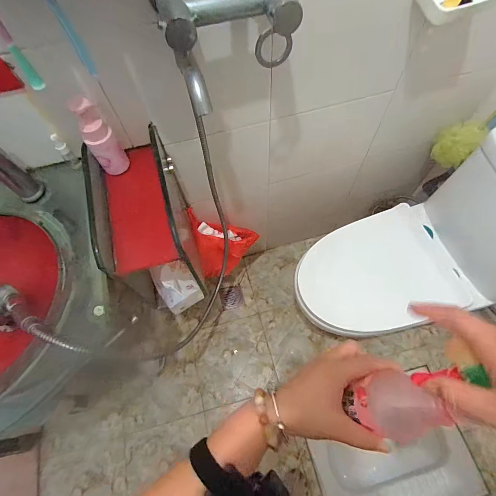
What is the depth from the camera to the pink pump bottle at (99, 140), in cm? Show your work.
Edge pixels: (73, 99), (123, 173)
Actual size parallel to the image plane ≈ 18.0 cm
Size in the image = sqrt((123 - 73)^2 + (173 - 99)^2) = 89 px
Focal length ≈ 290 px
Depth = focal length * actual size / size in the image = 290 * 18.0 / 89 = 58.7 cm
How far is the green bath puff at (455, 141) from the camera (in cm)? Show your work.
Edge pixels: (437, 164), (480, 121)
Actual size parallel to the image plane ≈ 18.7 cm
Size in the image = sqrt((480 - 437)^2 + (164 - 121)^2) = 61 px
Depth = focal length * actual size / size in the image = 290 * 18.7 / 61 = 88.9 cm
